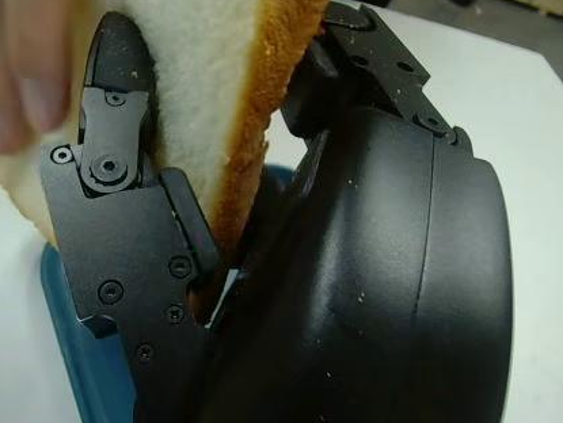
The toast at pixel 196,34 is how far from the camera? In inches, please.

3.4 in

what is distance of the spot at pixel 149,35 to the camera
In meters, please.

0.090 m

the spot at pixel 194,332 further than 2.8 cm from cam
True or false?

True

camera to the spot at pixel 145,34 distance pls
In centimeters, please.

9.0 cm

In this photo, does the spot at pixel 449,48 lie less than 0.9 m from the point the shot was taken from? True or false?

True

